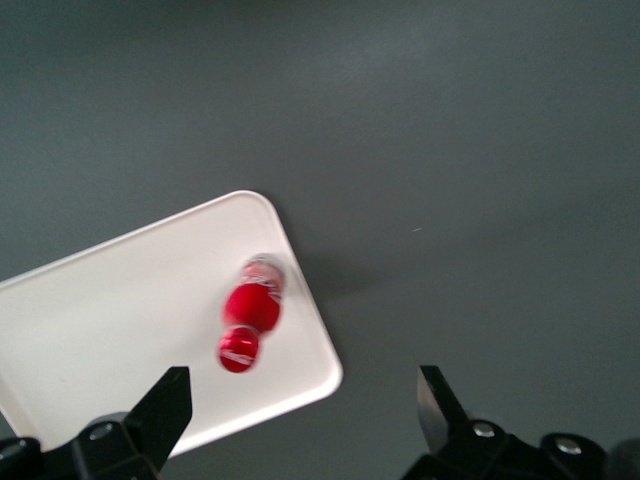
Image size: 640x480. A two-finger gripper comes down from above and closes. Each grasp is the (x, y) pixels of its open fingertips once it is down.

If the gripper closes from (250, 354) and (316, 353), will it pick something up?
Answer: No

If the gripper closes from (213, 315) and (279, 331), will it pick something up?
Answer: Yes

